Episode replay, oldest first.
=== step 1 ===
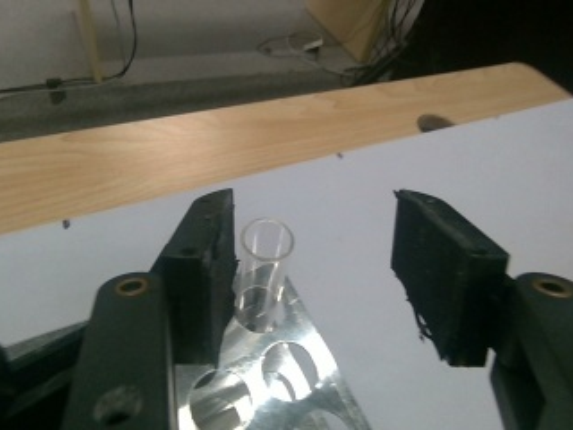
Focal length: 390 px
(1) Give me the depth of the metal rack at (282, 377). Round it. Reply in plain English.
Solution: 0.12 metres, roughly.
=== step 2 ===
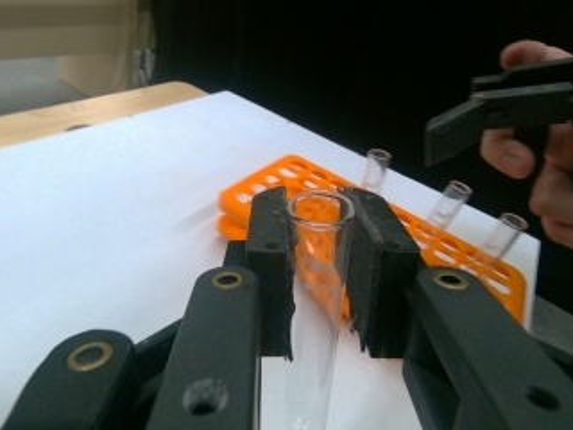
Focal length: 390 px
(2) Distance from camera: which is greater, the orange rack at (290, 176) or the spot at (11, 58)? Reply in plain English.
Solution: The spot at (11, 58) is further away.
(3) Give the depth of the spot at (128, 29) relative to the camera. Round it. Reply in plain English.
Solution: About 1.66 metres.
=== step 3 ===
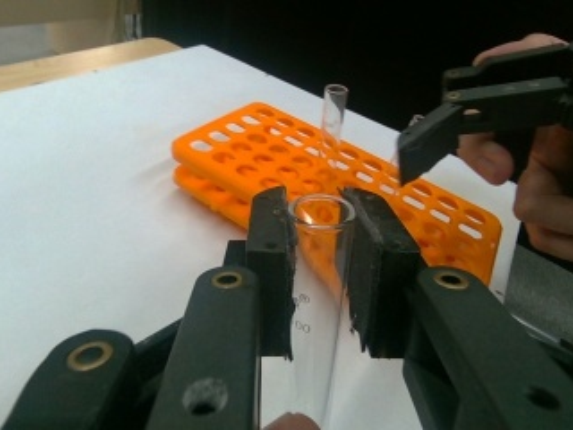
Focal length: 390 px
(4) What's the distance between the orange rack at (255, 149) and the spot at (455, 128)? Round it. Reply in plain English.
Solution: Just about 0.17 metres.
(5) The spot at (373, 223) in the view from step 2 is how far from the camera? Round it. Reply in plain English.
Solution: The spot at (373, 223) in the view from step 2 sits about 0.09 metres away.
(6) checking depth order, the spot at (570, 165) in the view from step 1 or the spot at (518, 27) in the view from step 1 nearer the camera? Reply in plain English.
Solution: The spot at (570, 165) in the view from step 1, I think.
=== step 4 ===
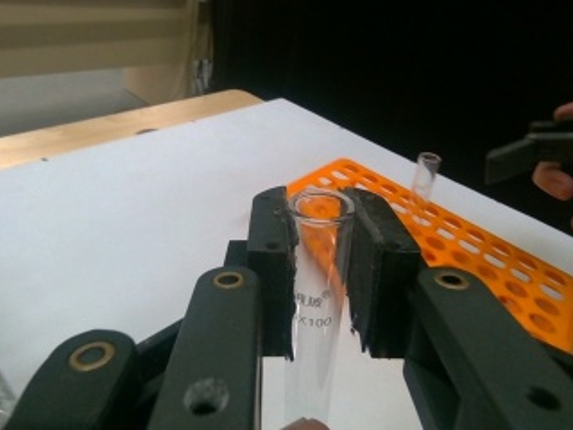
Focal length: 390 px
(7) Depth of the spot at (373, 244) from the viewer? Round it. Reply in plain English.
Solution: Estimated at 0.08 metres.
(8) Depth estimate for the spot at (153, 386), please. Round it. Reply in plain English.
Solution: I'd say 0.06 metres.
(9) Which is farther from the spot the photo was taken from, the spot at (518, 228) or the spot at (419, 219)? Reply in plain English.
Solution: The spot at (518, 228) is further away.
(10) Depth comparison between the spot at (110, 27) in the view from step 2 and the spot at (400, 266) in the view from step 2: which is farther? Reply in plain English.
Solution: Probably the spot at (110, 27) in the view from step 2.
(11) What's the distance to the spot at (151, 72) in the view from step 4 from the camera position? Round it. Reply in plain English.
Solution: Approximately 2.00 metres.
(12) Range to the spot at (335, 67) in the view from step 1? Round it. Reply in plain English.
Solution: Looks like 1.77 metres.
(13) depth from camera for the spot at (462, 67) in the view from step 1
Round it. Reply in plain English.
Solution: Approximately 1.34 metres.
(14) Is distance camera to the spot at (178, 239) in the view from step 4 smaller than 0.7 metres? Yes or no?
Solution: yes
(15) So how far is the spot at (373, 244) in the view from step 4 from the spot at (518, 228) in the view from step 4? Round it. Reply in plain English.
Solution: They're about 0.46 metres apart.
